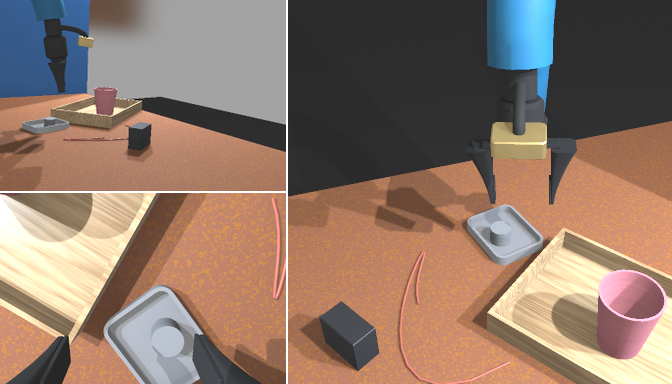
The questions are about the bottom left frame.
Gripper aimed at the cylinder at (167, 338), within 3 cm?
nope
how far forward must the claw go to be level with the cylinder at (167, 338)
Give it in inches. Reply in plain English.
Looking down the gripper's axis, the fingertips are behind the cylinder at (167, 338) by 2.6 in.
